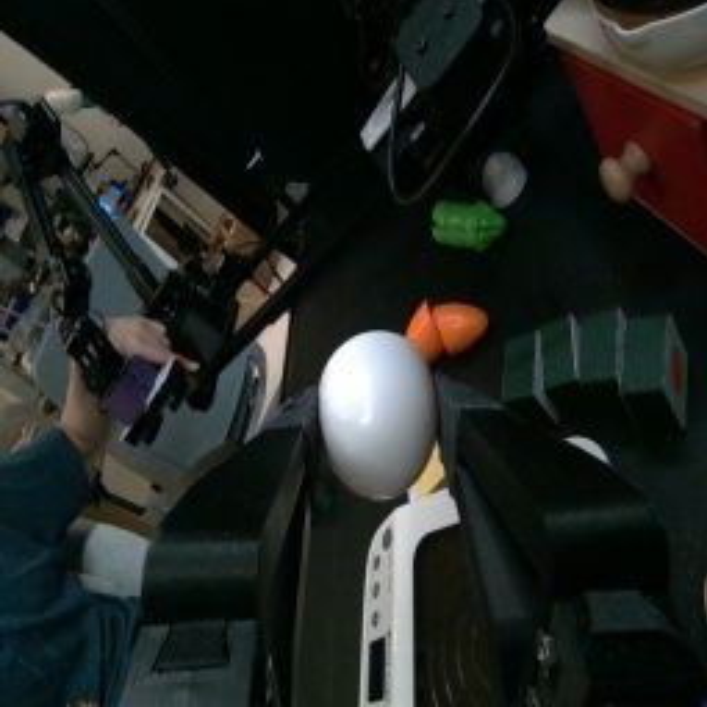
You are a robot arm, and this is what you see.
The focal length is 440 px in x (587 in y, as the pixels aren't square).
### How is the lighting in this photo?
The photo is fairly dim, with dark surfaces and a brighter background on the left.

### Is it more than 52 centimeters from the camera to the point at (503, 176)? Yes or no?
No

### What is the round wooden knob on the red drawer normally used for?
It is used for pulling the drawer open and pushing it closed.

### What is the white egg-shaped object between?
The two black gripper fingers

